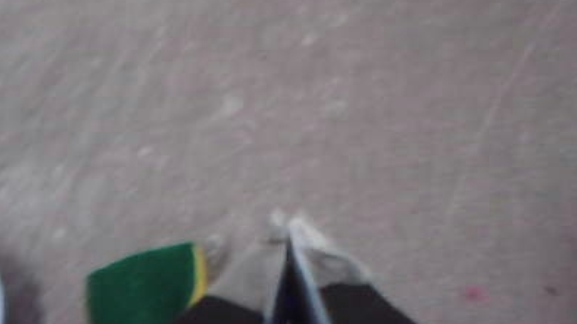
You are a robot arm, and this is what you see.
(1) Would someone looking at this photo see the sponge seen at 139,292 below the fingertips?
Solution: Yes.
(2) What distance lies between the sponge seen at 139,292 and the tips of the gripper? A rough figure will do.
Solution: That's about 10 in.
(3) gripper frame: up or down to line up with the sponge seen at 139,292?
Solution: It's down in the gripper's frame.
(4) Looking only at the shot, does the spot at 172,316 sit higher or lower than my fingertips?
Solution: In the shot, the spot at 172,316 appears lower than the fingertips.
